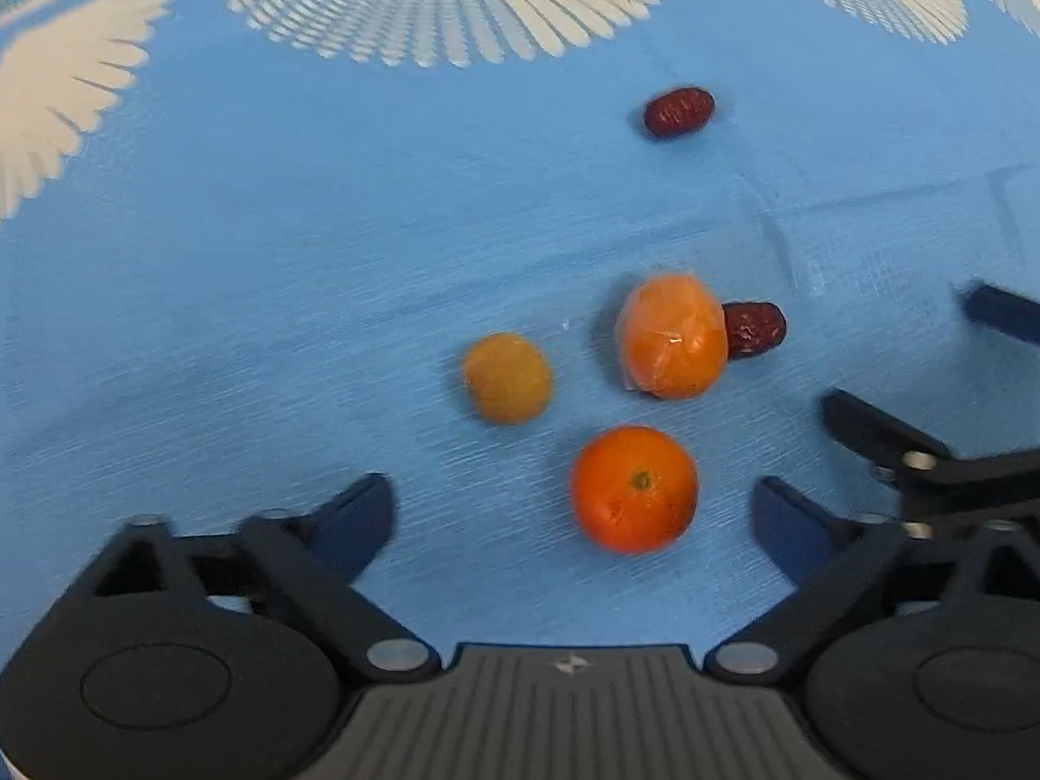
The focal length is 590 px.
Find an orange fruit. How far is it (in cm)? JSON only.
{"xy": [634, 481], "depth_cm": 15.5}
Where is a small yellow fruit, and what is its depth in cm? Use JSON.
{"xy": [506, 369], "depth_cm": 16.9}
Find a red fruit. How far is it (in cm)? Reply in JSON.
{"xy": [683, 110], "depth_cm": 22.6}
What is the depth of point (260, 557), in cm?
7.8
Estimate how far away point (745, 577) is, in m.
0.171
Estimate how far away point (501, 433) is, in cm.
18.0
